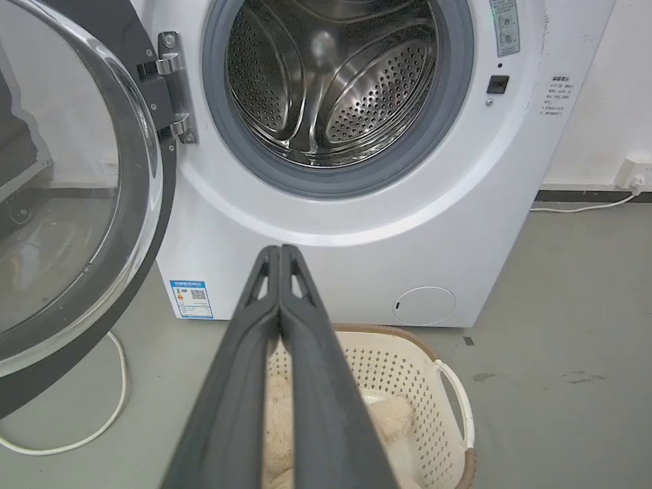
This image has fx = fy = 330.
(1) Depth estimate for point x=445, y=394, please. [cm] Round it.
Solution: 46 cm.
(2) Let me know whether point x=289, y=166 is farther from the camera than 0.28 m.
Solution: Yes.
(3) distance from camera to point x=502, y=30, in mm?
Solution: 389 mm.
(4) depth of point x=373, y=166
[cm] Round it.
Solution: 50 cm.
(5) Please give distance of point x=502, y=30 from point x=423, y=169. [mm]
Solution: 184 mm.
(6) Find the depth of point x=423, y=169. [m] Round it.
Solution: 0.49 m.
